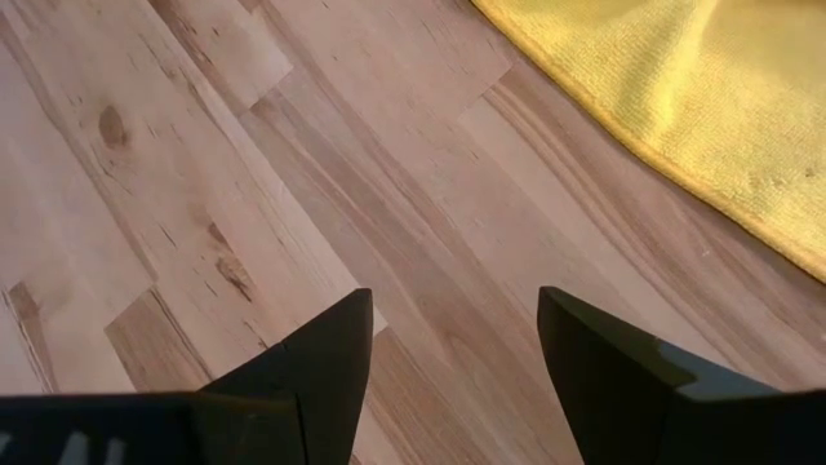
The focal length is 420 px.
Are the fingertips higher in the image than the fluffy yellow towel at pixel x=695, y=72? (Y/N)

N

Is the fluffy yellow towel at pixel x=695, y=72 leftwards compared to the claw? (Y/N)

N

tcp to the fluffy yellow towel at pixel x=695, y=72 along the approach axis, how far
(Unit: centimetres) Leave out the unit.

10.3

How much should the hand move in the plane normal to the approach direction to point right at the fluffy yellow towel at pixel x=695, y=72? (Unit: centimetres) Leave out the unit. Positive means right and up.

11.2, 5.8

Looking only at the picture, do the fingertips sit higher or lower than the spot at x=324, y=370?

higher

